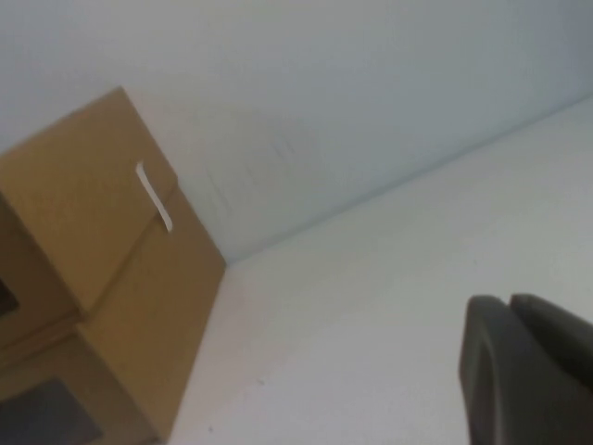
Question: what depth is the point at [131, 154] at
(in inches)
Answer: 26.1

Question: If I'm looking through this camera, how far away is the point at [369, 299] (inches)?
Answer: 22.2

Question: For this image, determine the depth of the point at [399, 348]. (in inches)
Answer: 18.8

